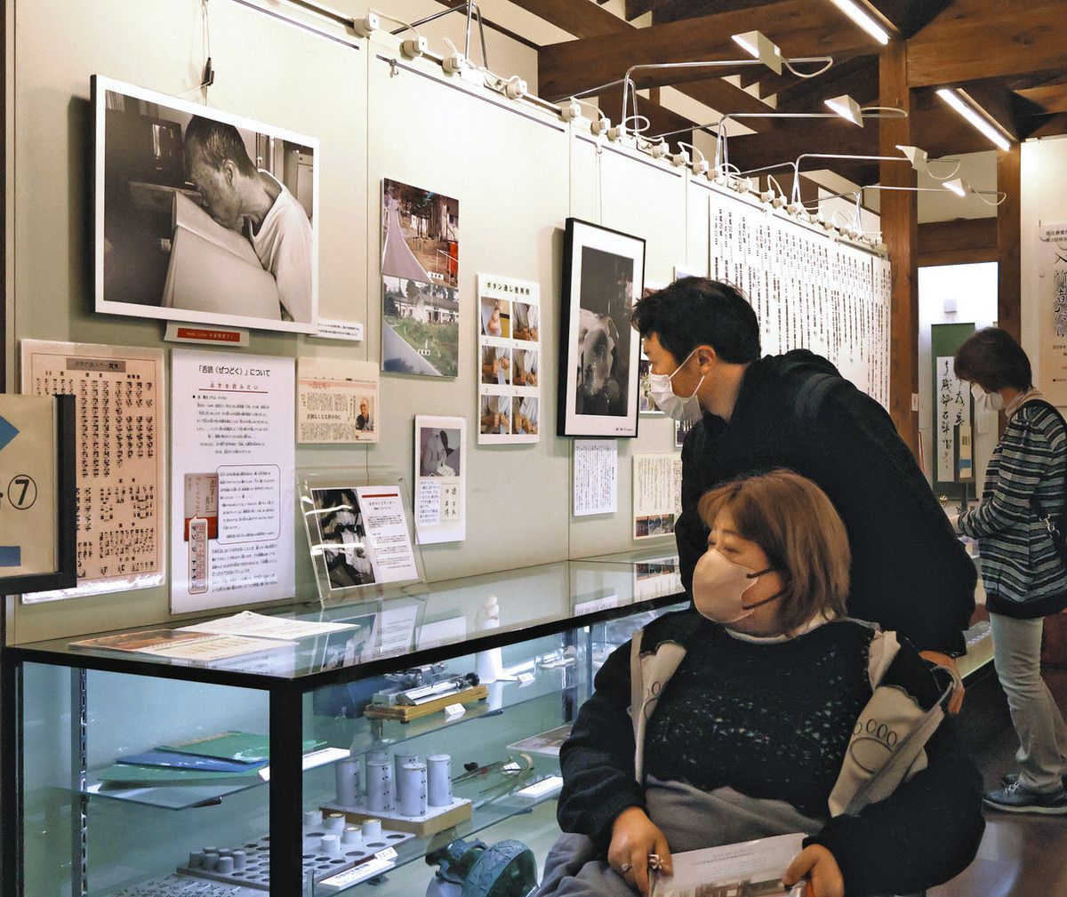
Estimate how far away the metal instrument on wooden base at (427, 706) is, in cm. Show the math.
Opposite edges: (365, 716), (488, 694)
True size ≈ 23.9 cm
Apparent size = sqrt((488 - 365)^2 + (716 - 694)^2) = 125 px
Focal length ≈ 1160 px
Depth = focal length * true size / apparent size = 1160 * 23.9 / 125 = 221.8 cm
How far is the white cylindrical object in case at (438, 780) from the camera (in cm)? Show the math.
Opposite edges: (438, 754), (441, 807)
True size ≈ 10.5 cm
Apparent size = sqrt((441 - 438)^2 + (807 - 754)^2) = 53 px
Depth = focal length * true size / apparent size = 1160 * 10.5 / 53 = 229.8 cm
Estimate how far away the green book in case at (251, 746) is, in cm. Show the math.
Opposite edges: (156, 747), (324, 744)
True size ≈ 28.0 cm
Apparent size = sqrt((324 - 156)^2 + (747 - 744)^2) = 168 px
Depth = focal length * true size / apparent size = 1160 * 28.0 / 168 = 193.3 cm
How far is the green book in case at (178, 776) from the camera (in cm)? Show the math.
Opposite edges: (93, 775), (269, 775)
True size ≈ 31.8 cm
Apparent size = 269 - 93 = 176 px
Depth = focal length * true size / apparent size = 1160 * 31.8 / 176 = 209.6 cm
